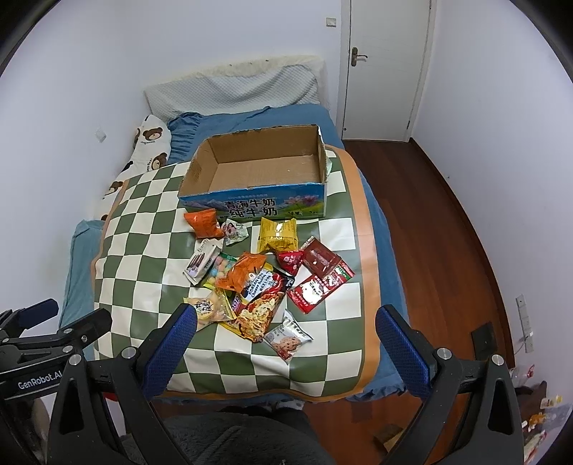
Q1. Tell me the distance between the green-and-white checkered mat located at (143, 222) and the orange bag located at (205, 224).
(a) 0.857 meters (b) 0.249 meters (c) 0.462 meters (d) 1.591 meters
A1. (b) 0.249 meters

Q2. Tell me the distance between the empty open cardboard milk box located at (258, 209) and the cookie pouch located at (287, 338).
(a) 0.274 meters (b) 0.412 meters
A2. (a) 0.274 meters

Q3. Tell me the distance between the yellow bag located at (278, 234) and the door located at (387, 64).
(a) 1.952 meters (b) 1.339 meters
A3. (a) 1.952 meters

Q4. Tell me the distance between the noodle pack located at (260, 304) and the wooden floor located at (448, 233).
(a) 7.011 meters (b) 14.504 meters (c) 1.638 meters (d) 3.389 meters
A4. (c) 1.638 meters

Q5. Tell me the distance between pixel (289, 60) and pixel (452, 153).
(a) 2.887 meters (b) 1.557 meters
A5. (b) 1.557 meters

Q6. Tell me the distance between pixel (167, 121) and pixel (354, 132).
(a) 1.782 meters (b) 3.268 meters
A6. (a) 1.782 meters

